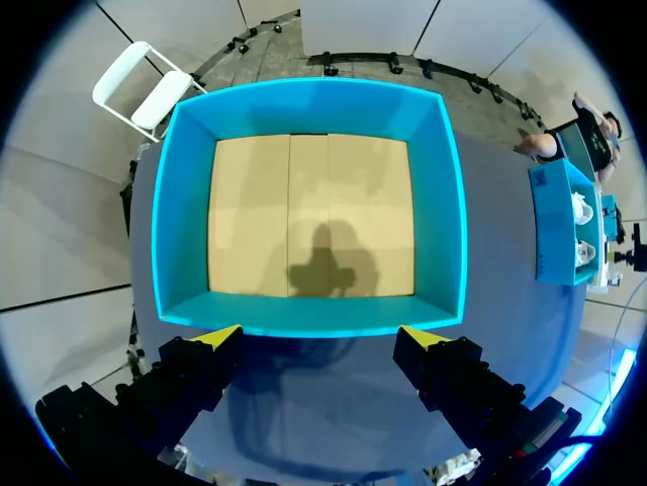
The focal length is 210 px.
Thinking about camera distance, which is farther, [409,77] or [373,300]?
[409,77]

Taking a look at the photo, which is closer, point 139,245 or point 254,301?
point 254,301

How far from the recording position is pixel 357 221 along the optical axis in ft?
1.116

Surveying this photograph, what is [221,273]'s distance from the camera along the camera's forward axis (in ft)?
1.110

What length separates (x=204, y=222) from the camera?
0.327 m

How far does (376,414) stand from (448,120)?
54.1 centimetres

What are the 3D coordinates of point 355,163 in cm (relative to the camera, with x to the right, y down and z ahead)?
(5.7, -14.2, 33.9)

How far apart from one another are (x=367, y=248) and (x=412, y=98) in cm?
24.2

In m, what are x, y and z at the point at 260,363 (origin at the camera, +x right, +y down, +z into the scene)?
(-0.113, 0.214, 0.343)

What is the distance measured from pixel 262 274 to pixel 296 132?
25.1cm

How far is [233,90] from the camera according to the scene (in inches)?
8.20

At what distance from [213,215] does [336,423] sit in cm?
48.6

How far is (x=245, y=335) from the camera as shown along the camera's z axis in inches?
13.44

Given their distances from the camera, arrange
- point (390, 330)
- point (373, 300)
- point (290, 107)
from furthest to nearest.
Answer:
point (373, 300), point (290, 107), point (390, 330)

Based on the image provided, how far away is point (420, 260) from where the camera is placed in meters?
0.323

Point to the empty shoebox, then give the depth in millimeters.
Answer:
(313, 101), 249 millimeters

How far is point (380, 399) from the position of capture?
0.344m

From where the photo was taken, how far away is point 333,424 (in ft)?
1.129
